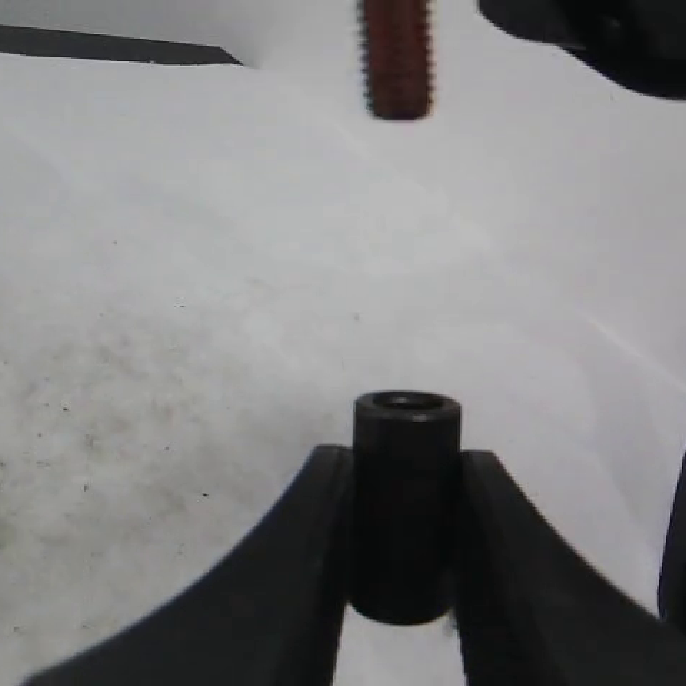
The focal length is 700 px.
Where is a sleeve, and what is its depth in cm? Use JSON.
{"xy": [406, 520], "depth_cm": 10.7}
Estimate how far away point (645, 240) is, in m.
0.679
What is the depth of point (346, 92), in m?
0.784
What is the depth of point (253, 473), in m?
0.333
